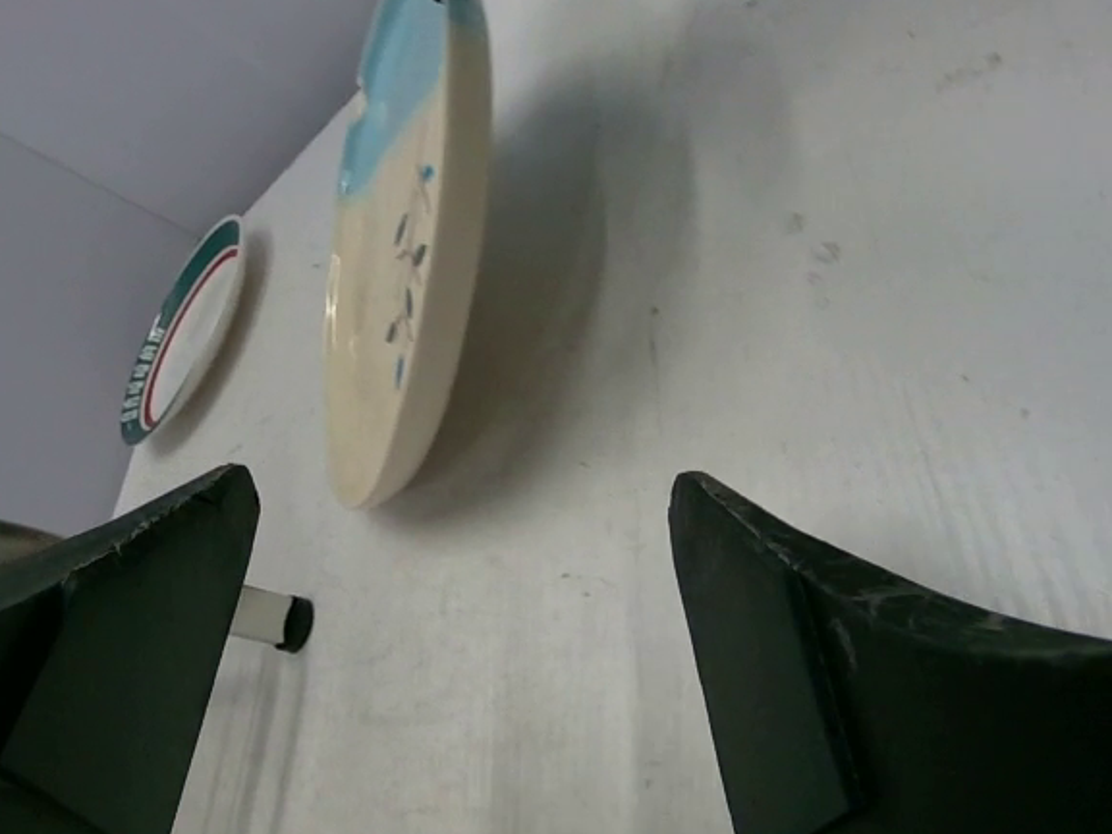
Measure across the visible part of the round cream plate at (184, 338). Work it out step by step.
True span ≈ 18.9 cm
Opposite edges: (132, 443), (240, 227)
Span in the image = √((240 - 132)² + (443 - 227)²) = 241 px
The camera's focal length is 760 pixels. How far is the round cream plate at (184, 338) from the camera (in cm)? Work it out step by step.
Depth = focal length · true span / span in the image = 760 · 18.9 / 241 = 59.6 cm
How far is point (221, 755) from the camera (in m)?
0.34
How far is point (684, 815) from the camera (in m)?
0.17
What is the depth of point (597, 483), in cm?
22.7
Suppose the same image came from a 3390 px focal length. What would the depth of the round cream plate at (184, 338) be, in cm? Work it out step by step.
Depth = focal length · true span / span in the image = 3390 · 18.9 / 241 = 265.9 cm
